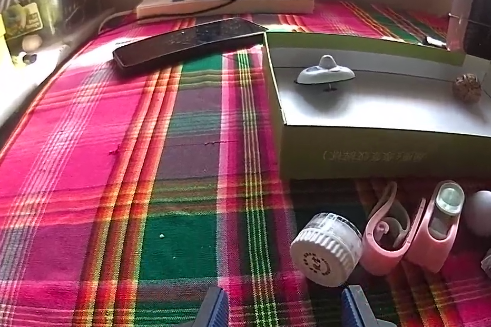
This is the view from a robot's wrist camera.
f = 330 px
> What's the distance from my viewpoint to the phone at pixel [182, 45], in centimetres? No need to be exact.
27 centimetres
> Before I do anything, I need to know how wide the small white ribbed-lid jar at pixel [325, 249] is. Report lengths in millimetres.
25 millimetres
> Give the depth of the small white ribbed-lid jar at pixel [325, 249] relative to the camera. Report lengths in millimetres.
119 millimetres
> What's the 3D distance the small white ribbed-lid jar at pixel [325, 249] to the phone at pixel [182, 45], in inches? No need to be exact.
10 inches
